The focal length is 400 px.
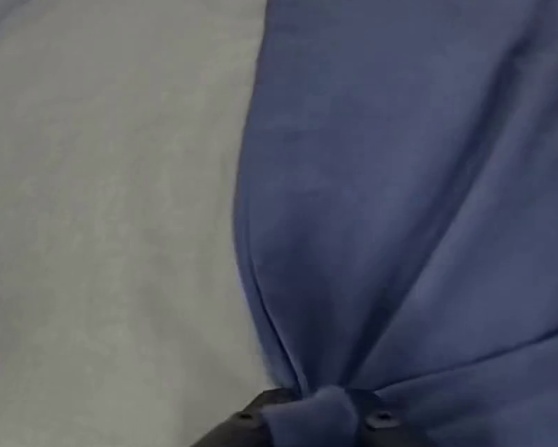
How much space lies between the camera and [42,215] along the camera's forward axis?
213mm

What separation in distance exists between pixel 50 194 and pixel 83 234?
5.7cm

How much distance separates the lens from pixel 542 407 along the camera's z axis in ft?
0.316

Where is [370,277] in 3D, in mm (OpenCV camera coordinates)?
(32, 19, 137)

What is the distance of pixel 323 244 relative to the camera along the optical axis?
14.9 cm

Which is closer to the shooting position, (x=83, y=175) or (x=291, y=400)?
(x=291, y=400)

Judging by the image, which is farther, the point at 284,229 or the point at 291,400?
the point at 284,229

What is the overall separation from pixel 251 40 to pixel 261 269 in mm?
202

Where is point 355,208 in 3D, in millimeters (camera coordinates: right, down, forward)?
(30, -6, 155)

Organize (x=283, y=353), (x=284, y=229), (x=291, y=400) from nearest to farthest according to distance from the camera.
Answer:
(x=291, y=400) → (x=283, y=353) → (x=284, y=229)

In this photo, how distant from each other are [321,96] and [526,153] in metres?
0.109

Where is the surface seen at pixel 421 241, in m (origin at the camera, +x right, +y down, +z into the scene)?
(0.053, 0.007, 0.142)

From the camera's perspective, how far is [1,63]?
48.0 cm

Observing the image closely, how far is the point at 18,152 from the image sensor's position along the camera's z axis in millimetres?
272

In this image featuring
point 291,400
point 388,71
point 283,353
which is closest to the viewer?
point 291,400

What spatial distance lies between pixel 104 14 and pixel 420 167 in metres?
0.487

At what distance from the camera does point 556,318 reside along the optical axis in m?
0.111

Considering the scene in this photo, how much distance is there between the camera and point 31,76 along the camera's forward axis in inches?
15.04

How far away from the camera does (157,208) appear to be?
0.618 feet

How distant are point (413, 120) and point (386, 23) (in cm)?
10.8

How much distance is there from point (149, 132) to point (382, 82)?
14.0 cm

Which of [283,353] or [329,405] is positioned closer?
[329,405]

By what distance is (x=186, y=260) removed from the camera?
0.538 ft
